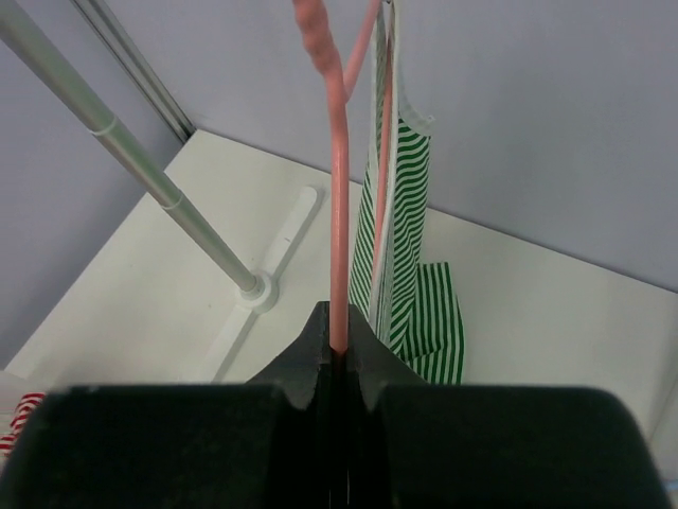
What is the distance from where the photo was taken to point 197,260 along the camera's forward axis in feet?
2.12

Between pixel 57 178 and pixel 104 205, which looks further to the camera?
pixel 104 205

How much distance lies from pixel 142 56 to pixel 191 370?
0.71m

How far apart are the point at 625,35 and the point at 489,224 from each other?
30.5 cm

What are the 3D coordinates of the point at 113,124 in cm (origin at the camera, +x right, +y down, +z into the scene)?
(-16.1, -9.4, 28.8)

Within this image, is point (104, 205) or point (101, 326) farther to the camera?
point (104, 205)

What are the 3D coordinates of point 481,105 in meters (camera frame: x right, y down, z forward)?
(0.135, -0.149, 0.402)

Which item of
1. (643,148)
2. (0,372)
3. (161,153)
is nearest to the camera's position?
(643,148)

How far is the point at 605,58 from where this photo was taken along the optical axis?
30.7cm

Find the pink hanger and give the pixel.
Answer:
(337,244)

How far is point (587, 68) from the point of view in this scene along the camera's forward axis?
12.59 inches

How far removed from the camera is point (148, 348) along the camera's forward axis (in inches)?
23.39

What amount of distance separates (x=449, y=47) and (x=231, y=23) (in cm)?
26.4

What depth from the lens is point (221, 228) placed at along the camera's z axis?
0.66 meters

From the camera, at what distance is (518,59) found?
0.34m

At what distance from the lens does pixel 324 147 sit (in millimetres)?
612

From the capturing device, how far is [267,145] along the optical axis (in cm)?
69.6

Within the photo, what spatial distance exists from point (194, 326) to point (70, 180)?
31.5 centimetres
